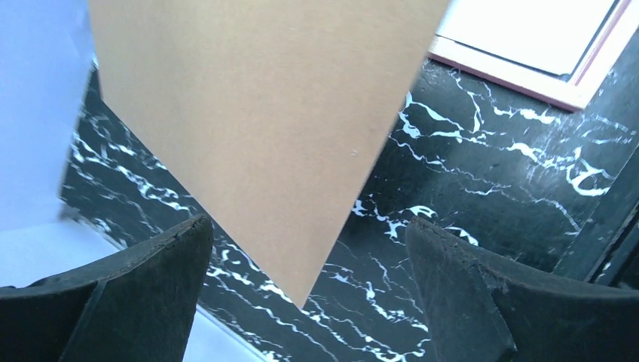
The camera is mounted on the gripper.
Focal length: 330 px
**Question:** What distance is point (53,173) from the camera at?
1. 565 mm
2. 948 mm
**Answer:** 1

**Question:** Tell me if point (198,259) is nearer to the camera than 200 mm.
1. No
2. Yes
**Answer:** 2

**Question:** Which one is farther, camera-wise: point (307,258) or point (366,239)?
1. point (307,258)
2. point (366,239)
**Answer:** 2

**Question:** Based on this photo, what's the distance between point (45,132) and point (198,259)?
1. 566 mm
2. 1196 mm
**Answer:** 1

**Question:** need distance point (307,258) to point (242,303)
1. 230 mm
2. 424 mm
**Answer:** 1

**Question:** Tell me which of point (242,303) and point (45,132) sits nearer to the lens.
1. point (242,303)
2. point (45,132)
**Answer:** 1

